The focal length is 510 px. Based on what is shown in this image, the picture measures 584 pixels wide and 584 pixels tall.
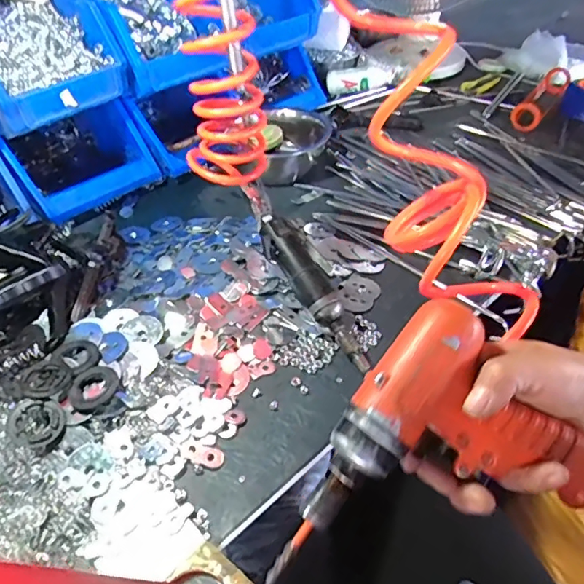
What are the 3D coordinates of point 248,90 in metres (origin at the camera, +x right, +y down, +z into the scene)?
(-0.045, -0.212, 0.535)

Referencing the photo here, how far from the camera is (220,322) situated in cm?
59.9

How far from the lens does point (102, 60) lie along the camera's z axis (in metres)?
0.77

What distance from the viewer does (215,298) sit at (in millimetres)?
622

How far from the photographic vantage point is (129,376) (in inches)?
20.82

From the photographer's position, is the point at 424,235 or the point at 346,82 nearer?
the point at 424,235

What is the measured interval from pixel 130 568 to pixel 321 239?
0.47 meters

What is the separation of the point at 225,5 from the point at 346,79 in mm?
660

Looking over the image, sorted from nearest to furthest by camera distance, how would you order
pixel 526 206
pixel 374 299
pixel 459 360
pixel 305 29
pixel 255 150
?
pixel 459 360 → pixel 255 150 → pixel 374 299 → pixel 526 206 → pixel 305 29

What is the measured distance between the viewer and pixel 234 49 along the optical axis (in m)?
0.49

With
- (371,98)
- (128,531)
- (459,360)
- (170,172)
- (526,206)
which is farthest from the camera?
(371,98)

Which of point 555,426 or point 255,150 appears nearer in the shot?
point 555,426

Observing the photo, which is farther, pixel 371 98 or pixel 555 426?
pixel 371 98

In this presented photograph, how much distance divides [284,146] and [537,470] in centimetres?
76.2

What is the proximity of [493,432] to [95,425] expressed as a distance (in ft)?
1.22

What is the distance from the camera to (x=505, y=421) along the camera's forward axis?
0.28 metres

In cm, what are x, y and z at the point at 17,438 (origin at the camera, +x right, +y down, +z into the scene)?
(-25.1, 13.4, 47.7)

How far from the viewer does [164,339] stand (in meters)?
0.57

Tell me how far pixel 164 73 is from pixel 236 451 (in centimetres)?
59.7

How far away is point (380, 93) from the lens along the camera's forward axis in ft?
3.62

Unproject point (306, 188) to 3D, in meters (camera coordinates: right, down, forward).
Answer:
(0.025, -0.174, 0.852)

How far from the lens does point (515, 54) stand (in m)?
1.19

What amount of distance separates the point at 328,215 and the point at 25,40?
1.640ft
